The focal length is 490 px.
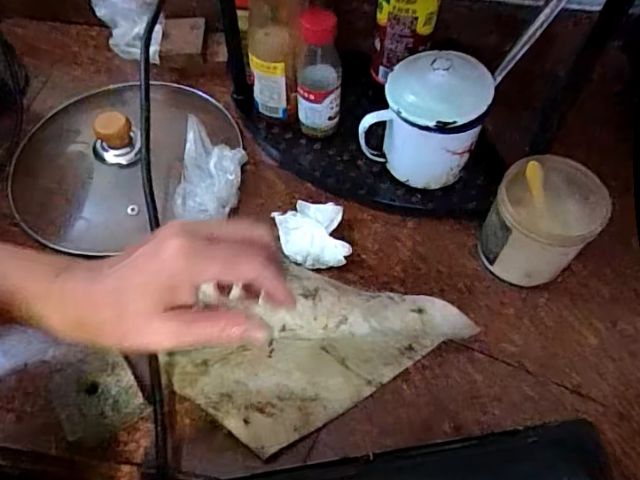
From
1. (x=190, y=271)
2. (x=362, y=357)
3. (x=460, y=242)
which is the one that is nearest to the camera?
(x=190, y=271)

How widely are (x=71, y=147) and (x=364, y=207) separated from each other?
34.6 centimetres

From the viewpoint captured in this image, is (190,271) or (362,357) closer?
(190,271)

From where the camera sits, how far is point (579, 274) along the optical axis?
18.47 inches

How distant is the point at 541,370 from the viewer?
1.380 feet

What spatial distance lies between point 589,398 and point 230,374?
29.5 centimetres

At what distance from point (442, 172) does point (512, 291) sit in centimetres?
13.5

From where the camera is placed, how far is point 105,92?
0.615 m

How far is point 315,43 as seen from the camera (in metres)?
0.477

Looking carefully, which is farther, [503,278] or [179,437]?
[503,278]

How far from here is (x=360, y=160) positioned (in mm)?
547

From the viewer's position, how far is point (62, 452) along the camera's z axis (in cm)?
37.6

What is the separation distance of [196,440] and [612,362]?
0.354 m

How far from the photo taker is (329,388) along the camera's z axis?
1.335 feet

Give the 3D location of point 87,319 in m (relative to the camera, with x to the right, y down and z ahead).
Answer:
(-0.126, 0.043, 0.267)

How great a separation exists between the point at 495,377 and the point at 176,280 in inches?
11.45

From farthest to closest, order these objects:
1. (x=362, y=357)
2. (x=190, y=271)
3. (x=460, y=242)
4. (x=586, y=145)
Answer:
(x=586, y=145), (x=460, y=242), (x=362, y=357), (x=190, y=271)

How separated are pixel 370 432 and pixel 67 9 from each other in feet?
2.117

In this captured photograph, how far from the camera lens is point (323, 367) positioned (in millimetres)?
418

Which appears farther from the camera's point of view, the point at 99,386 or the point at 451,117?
the point at 451,117

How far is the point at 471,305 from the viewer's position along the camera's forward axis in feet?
1.493

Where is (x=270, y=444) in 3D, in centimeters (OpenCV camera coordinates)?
(-3.7, 15.4, 37.1)

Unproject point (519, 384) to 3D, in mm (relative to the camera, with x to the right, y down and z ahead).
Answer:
(168, 122, 415)
